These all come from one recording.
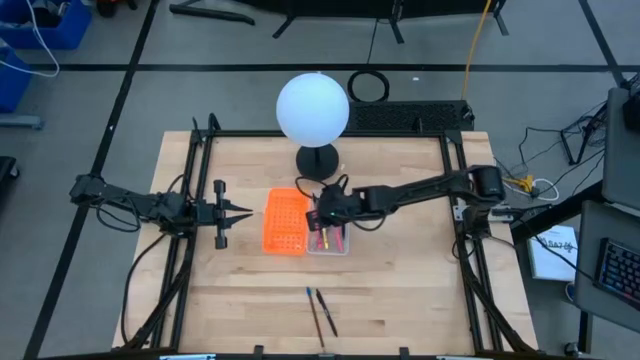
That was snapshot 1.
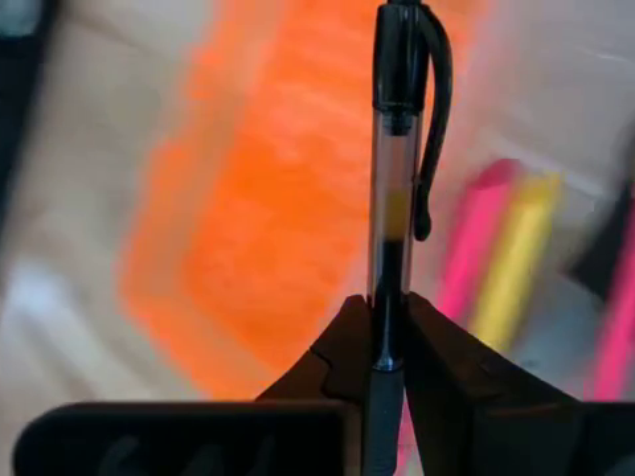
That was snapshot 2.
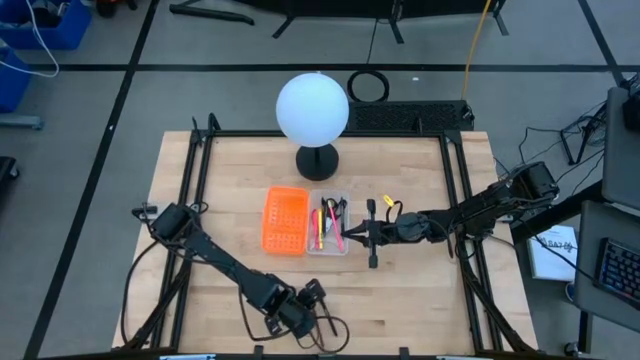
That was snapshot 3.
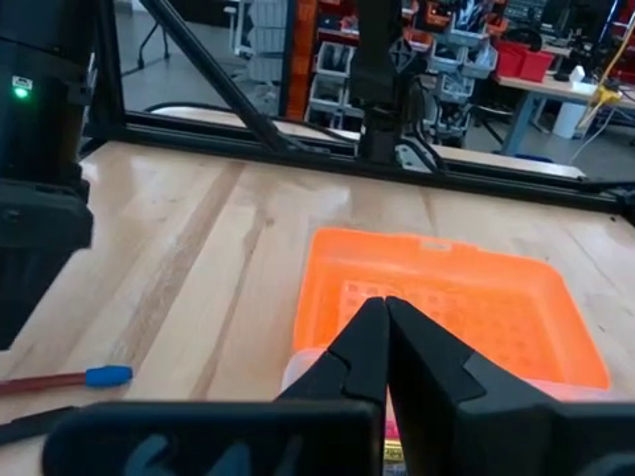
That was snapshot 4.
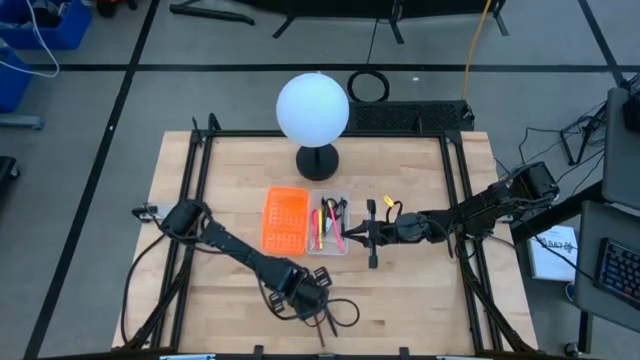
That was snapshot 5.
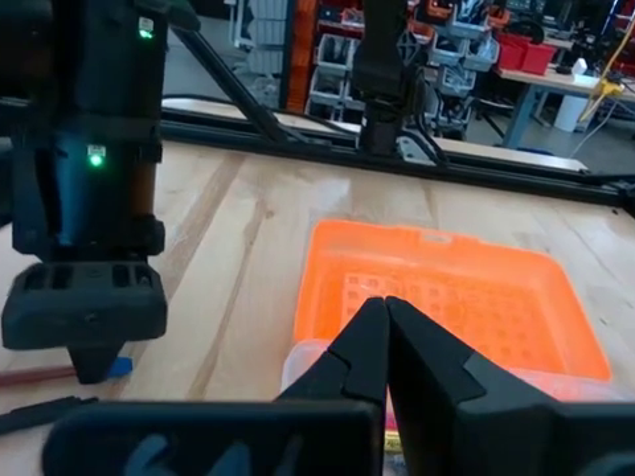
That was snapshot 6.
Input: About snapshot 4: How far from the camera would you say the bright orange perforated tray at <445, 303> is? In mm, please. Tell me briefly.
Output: Maybe 358 millimeters.
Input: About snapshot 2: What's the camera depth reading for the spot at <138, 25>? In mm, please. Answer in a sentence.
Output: That's 298 millimeters.
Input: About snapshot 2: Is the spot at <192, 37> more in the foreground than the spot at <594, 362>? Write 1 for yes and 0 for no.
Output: 0
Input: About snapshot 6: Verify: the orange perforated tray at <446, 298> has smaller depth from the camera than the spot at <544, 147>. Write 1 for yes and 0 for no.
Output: 1
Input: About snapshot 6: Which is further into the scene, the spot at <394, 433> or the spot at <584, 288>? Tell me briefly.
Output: The spot at <584, 288>.
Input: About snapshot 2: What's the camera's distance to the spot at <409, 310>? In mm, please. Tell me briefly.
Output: 93 millimeters, roughly.
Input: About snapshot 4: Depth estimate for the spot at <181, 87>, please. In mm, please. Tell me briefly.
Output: Close to 3108 millimeters.
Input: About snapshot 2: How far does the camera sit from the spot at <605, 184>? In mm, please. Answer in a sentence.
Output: It's about 137 millimeters away.
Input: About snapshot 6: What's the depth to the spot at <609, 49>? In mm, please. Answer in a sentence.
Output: It's roughly 2020 millimeters from the lens.
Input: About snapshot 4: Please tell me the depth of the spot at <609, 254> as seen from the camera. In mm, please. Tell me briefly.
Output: About 477 millimeters.
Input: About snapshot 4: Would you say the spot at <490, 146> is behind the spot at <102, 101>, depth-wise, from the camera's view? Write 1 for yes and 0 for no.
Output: 1
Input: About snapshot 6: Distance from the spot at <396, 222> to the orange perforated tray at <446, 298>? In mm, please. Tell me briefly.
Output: Approximately 132 millimeters.
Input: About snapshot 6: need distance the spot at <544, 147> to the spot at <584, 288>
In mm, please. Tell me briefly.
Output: About 3043 millimeters apart.
